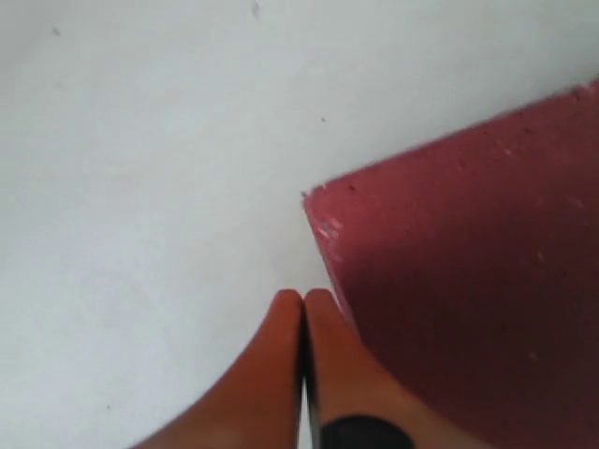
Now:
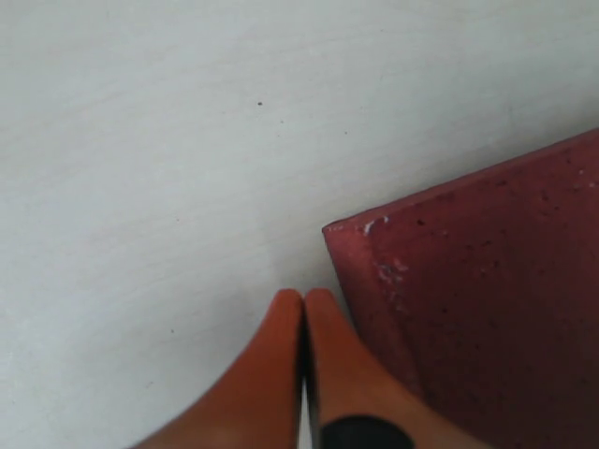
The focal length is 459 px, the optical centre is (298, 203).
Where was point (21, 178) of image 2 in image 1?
[163, 210]
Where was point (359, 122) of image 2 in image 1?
[419, 141]
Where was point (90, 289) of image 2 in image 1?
[217, 290]
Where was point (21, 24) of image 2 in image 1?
[155, 96]
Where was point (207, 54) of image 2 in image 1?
[290, 101]
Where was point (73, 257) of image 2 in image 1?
[203, 266]
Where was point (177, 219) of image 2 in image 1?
[276, 233]
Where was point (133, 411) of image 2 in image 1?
hidden
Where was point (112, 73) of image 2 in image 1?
[221, 125]
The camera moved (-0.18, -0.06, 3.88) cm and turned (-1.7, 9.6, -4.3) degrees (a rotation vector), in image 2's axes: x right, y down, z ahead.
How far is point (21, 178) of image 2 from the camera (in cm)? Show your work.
Same point in image 1: (163, 210)
Lens distortion: small
Corrected for the turn = (163, 210) rotated by (1.7, -9.6, 4.3) degrees = (75, 183)
Disparity in x = 75 - 21 = 54 px
Pixels from centre = 75 - 298 = -223 px
Depth = (focal length × move right - pixels from centre × move ahead) / disparity = (459 × (-0.18) - (-223) × 3.88) / 54 = (-82.62 - (-865.24)) / 54 = 782.62 / 54 = 14.5 cm
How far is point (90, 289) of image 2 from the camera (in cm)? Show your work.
Same point in image 1: (217, 290)
Lens distortion: small
Corrected for the turn = (217, 290) rotated by (1.7, -9.6, 4.3) degrees = (129, 270)
Disparity in x = 129 - 90 = 39 px
Pixels from centre = 129 - 298 = -169 px
Depth = (focal length × move right - pixels from centre × move ahead) / disparity = (459 × (-0.18) - (-169) × 3.88) / 39 = (-82.62 - (-655.72)) / 39 = 573.1 / 39 = 14.7 cm
